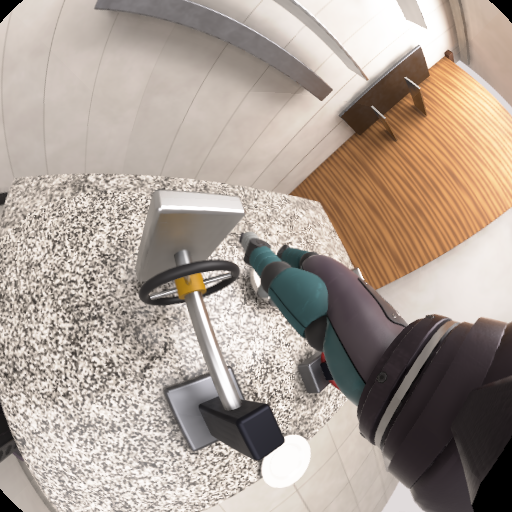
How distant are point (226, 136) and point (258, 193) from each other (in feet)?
2.635

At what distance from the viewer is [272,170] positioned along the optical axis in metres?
1.864

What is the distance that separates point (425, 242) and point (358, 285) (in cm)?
179.0

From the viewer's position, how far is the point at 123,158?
3.626 feet

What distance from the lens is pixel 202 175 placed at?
5.253ft

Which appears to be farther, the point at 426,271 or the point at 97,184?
the point at 426,271

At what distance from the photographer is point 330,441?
132.4 centimetres

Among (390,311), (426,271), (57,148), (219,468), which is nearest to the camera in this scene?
(390,311)

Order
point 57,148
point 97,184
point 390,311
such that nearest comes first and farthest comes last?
point 390,311
point 97,184
point 57,148

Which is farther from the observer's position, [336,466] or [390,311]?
[336,466]

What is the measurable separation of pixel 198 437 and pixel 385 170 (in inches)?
81.18

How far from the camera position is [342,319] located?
8.0cm

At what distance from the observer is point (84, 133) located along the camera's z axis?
30.80 inches

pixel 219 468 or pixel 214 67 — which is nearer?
pixel 219 468

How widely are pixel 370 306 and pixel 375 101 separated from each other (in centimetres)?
197.6

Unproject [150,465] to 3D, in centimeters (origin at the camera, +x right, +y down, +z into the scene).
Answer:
(-20.5, 40.8, 21.9)

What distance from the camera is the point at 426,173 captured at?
1.210m

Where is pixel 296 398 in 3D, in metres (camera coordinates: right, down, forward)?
(0.113, 0.397, 0.480)

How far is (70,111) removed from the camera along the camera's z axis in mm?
608

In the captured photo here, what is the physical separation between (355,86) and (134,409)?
2073 millimetres

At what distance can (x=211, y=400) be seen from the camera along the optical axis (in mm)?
326

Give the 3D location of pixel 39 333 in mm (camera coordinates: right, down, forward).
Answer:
(-415, 149, 223)

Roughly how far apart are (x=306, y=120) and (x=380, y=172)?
0.797 meters
